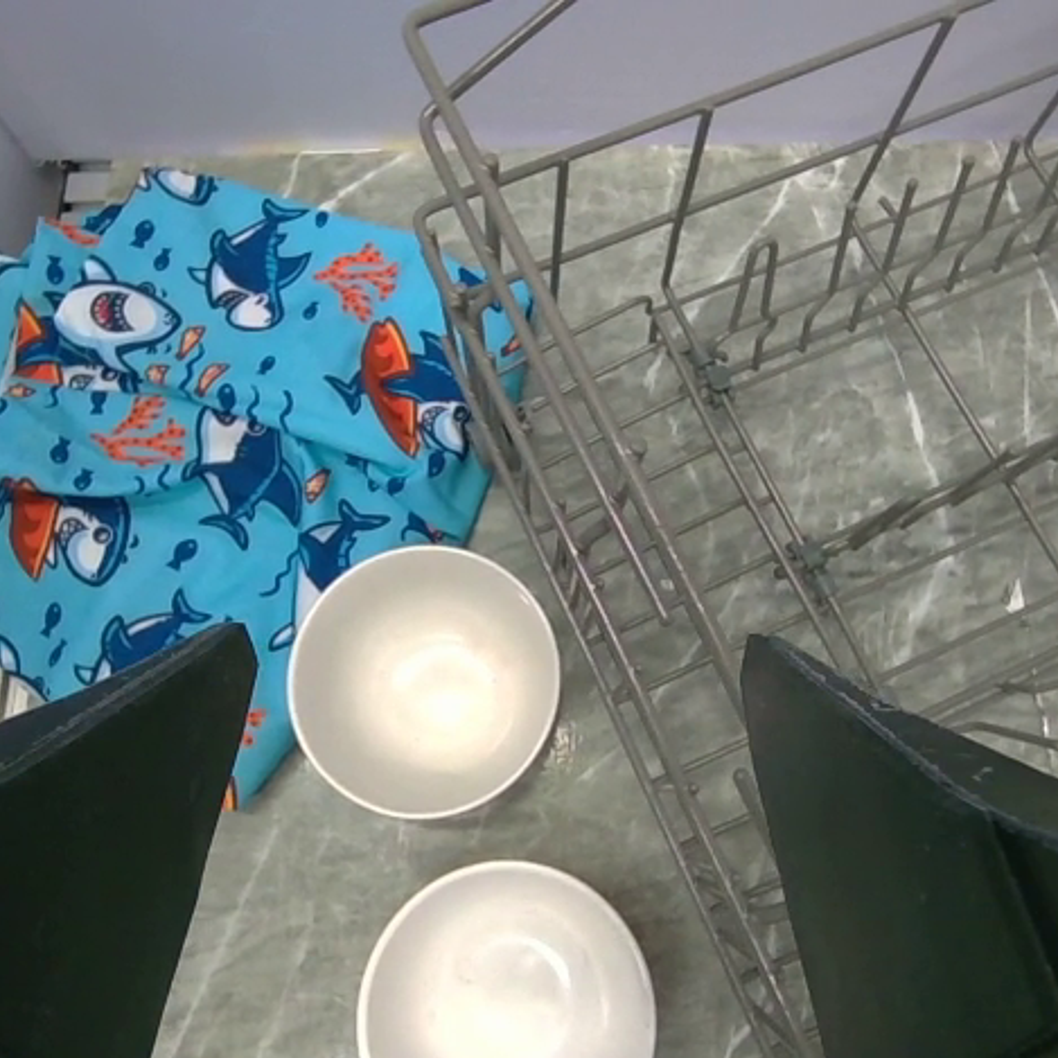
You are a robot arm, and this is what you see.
Q1. Hooking the shark-print cloth at 150,429 and towing it leftward across the picture would take it which way, toward the centre or away from the centre? Answer in JSON.
A1. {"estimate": "away from the centre"}

Q2. If someone blew on the shark-print cloth at 150,429 from the side facing the middle of the photo, which way would it drift in the image, right or left? Answer in JSON.
A2. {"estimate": "left"}

